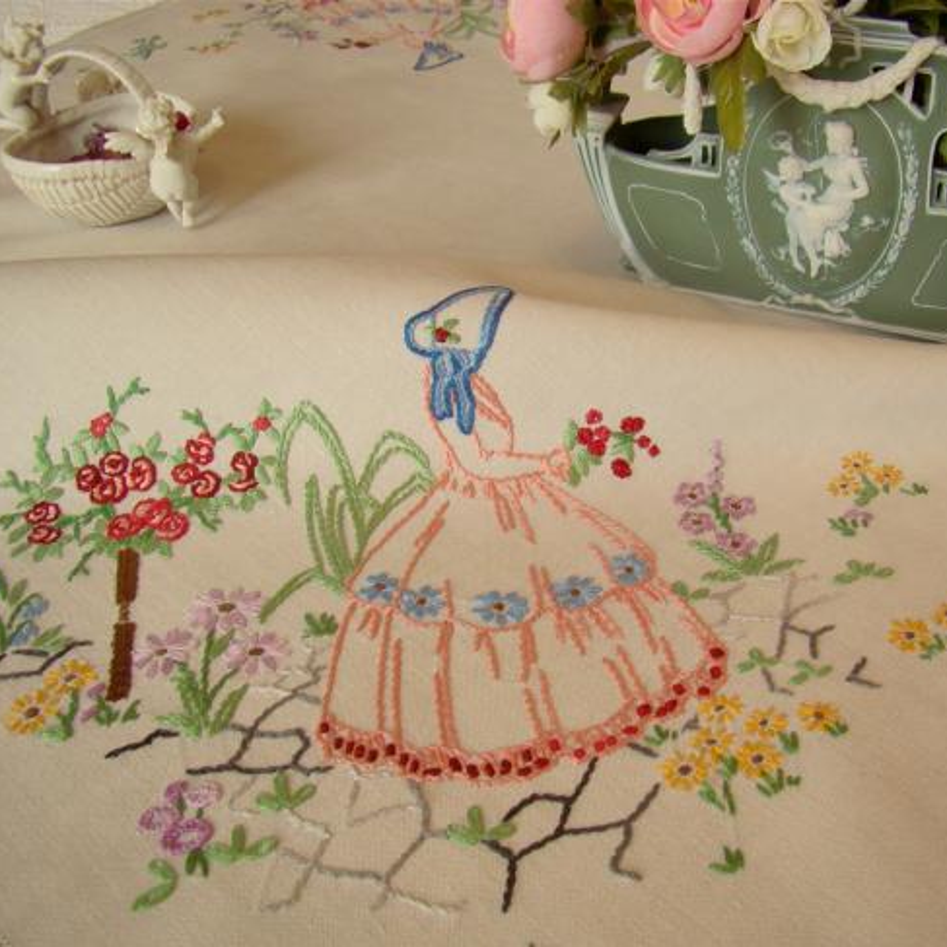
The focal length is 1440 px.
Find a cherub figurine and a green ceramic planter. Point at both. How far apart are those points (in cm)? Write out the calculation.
Cherub figurine: at (170, 150), depth ≈ 64.1 cm
Green ceramic planter: at (835, 207), depth ≈ 55.1 cm
Offset across the image ≈ 28.3 cm
Depth offset = 64.1 − 55.1 = 9.0 cm
Total distance = √(offset across the image² + depth offset²) = √(28.3² + 9.0²) = 29.7 cm
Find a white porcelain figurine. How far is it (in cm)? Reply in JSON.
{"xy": [18, 76], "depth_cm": 65.5}
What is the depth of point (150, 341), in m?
0.562
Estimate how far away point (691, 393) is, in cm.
55.0
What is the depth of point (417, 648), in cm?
49.6
